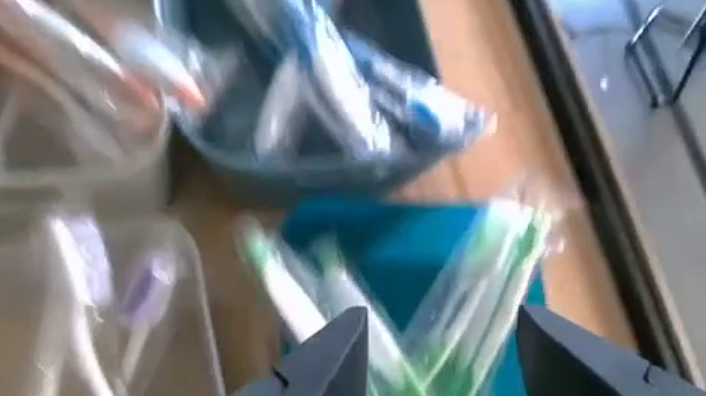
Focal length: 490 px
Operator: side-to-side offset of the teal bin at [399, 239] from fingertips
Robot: That's 1.3 cm to the left.
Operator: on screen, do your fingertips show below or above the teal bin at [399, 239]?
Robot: The fingertips appear below the teal bin at [399, 239] in the image.
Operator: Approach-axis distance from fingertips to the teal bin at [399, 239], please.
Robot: 13.0 cm more.
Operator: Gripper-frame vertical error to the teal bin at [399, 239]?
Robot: Shift 3.0 cm down.
